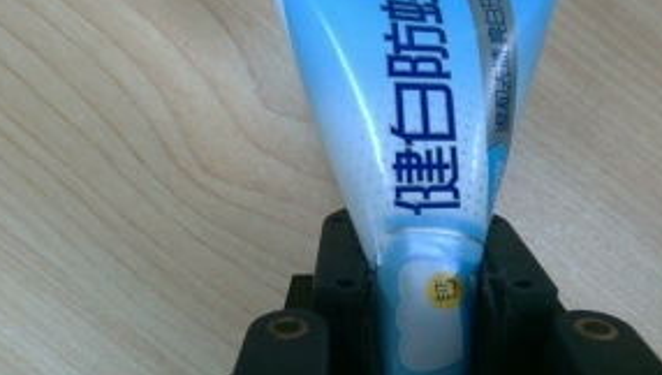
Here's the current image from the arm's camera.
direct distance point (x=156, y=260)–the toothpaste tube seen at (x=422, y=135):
9.6cm
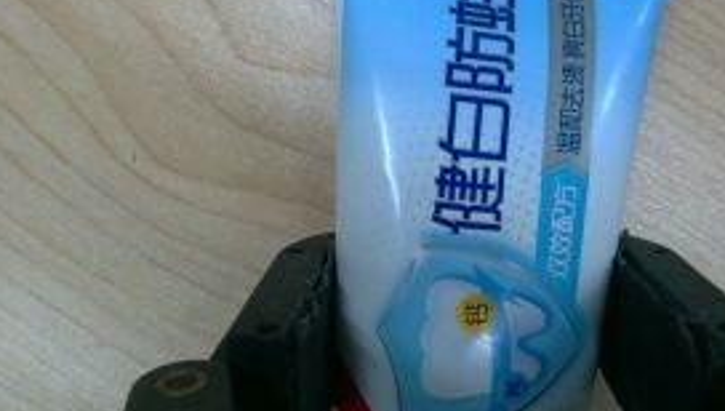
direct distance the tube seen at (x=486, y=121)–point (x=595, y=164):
1.6cm
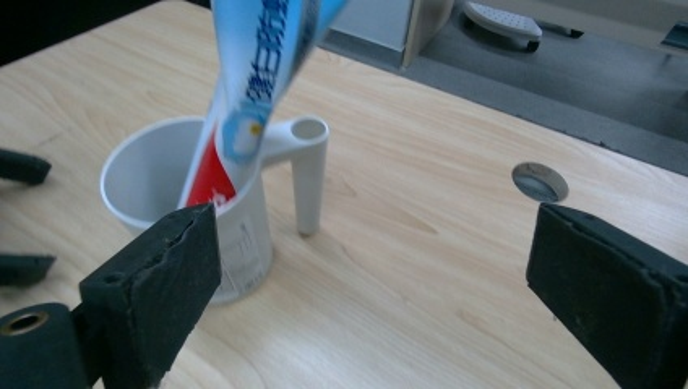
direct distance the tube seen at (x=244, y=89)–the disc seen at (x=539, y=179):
30.0cm
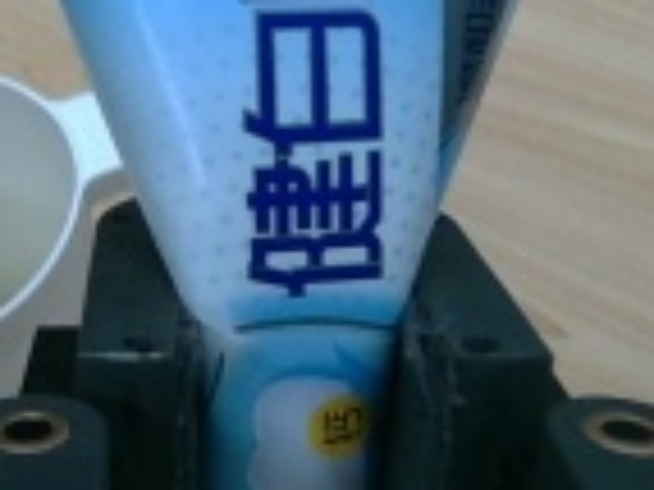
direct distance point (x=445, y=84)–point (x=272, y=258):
1.9cm
